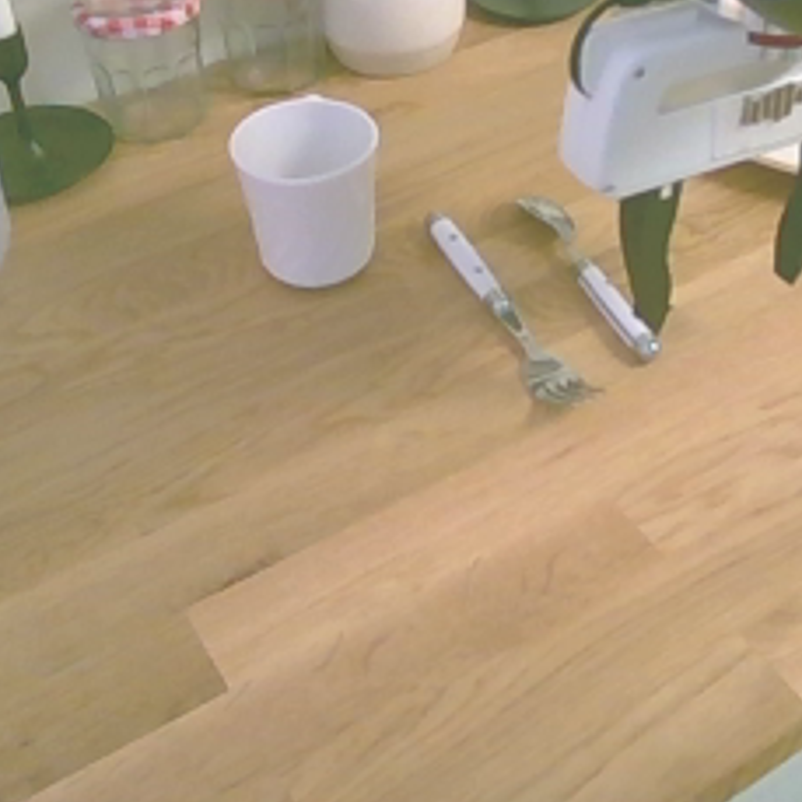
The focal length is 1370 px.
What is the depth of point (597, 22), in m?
0.569
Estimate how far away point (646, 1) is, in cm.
57.3
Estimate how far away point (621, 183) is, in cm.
60.4
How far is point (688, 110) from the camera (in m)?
0.600
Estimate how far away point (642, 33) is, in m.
0.575
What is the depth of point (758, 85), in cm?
61.4
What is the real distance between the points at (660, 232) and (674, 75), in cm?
8.9
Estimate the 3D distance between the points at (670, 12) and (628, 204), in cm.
10.4
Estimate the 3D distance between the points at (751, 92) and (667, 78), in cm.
4.9
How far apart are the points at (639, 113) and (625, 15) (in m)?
0.043
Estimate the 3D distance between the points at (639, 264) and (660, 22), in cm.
13.4
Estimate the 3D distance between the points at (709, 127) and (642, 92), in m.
0.047
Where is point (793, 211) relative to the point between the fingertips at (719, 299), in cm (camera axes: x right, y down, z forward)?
3.7, -4.5, -0.6
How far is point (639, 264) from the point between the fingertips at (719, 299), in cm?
6.6
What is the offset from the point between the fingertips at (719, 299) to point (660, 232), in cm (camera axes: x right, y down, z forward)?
-3.8, -3.5, -6.6
